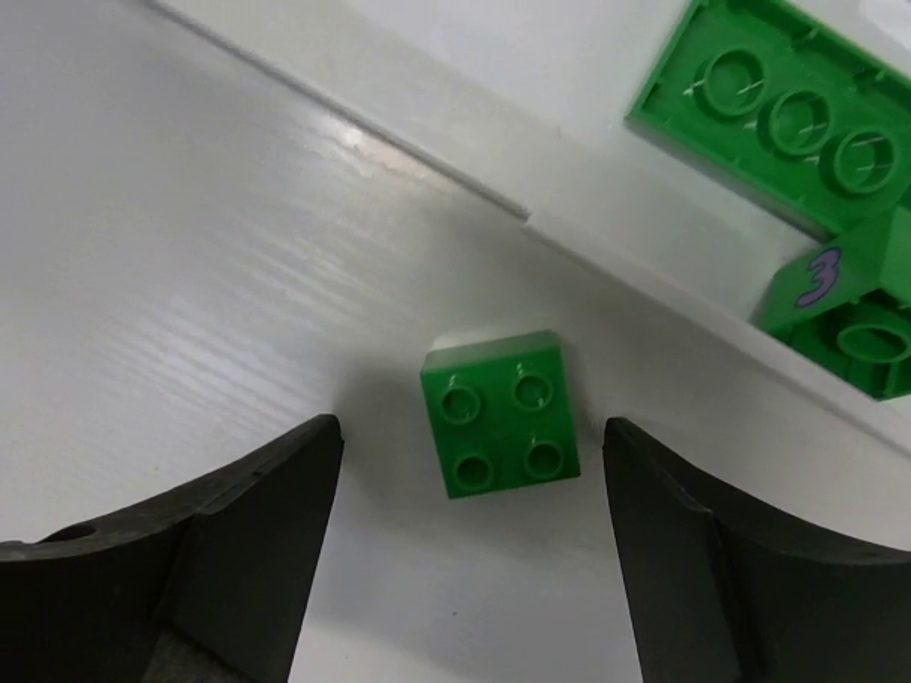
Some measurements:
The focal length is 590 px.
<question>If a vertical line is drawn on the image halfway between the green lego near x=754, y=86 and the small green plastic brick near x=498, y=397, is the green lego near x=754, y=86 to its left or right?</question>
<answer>Right.</answer>
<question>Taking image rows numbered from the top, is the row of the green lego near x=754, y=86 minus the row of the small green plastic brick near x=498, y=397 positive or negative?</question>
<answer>Negative.</answer>
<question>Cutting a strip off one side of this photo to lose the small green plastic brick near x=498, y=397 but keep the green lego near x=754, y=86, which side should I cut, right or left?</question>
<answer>Left.</answer>
